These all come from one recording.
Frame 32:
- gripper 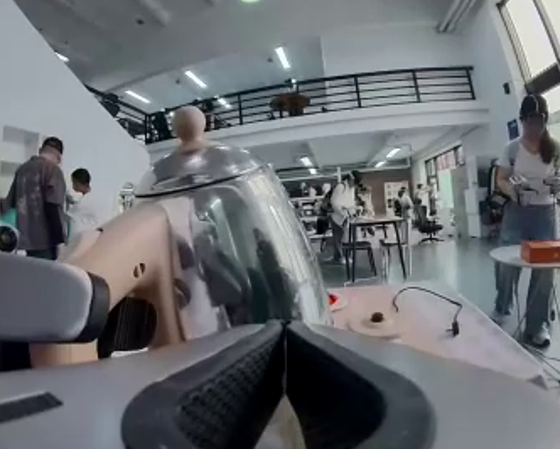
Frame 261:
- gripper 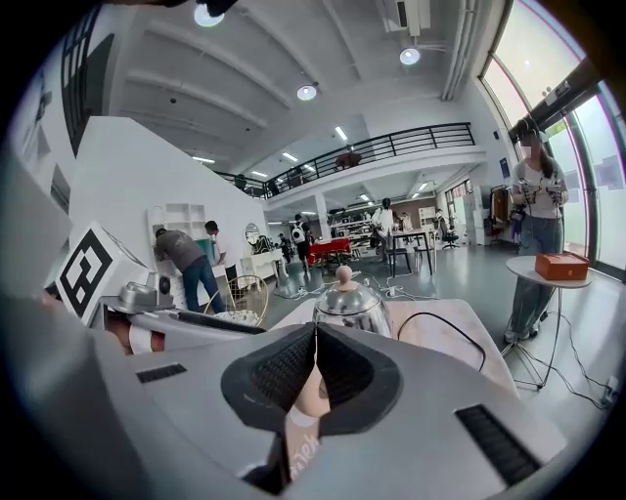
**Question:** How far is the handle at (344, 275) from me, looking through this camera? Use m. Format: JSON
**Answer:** {"answer_m": 0.19}

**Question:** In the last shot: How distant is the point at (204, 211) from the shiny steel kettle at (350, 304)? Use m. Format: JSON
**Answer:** {"answer_m": 2.99}

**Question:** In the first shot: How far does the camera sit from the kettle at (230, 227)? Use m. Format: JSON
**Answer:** {"answer_m": 0.13}

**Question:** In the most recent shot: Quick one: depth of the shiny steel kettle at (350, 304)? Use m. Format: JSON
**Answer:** {"answer_m": 0.18}

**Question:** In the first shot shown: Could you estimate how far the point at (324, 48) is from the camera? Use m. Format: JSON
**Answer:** {"answer_m": 4.46}

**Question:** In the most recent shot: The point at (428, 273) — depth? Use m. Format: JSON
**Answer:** {"answer_m": 2.19}

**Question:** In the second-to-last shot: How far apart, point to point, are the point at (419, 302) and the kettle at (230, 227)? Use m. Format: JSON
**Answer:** {"answer_m": 0.82}

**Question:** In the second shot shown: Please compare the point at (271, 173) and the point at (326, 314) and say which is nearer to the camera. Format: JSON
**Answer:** {"answer": "point at (326, 314)"}

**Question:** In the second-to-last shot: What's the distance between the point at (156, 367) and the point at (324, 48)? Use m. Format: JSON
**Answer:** {"answer_m": 5.78}

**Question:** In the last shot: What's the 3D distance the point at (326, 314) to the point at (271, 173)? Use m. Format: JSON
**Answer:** {"answer_m": 6.62}

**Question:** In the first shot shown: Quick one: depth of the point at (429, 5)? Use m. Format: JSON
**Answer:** {"answer_m": 3.70}

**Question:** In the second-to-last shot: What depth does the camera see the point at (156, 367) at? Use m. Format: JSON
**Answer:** {"answer_m": 0.07}

